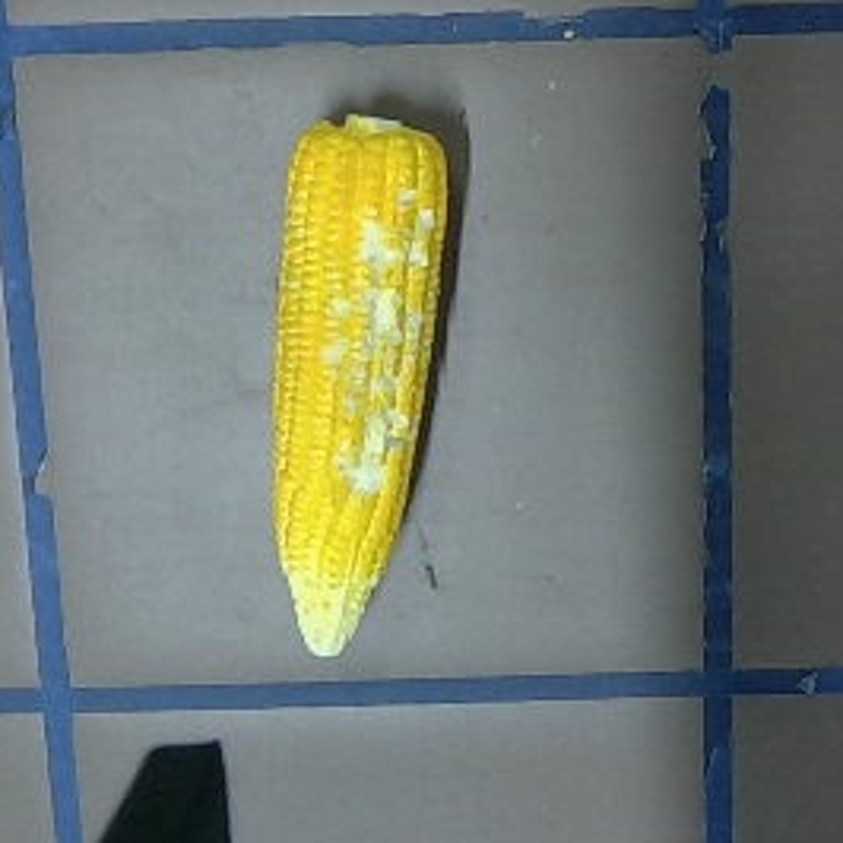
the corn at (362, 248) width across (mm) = 47
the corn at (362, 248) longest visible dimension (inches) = 7.3
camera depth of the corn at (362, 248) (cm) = 46.0
